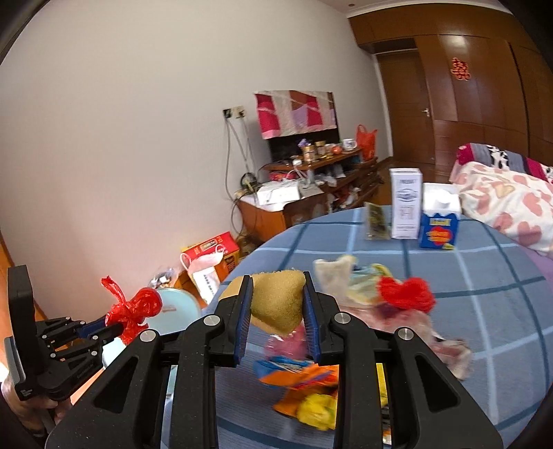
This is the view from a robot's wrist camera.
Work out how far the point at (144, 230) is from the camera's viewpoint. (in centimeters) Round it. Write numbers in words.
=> one hundred nineteen centimetres
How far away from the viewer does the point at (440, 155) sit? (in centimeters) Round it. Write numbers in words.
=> two hundred thirty-five centimetres
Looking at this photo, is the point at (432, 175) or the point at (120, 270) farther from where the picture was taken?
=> the point at (432, 175)
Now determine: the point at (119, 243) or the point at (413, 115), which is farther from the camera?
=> the point at (413, 115)
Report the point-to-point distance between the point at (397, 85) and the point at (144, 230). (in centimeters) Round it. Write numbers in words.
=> four hundred eighteen centimetres
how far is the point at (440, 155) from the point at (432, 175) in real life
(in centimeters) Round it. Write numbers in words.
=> thirty-five centimetres
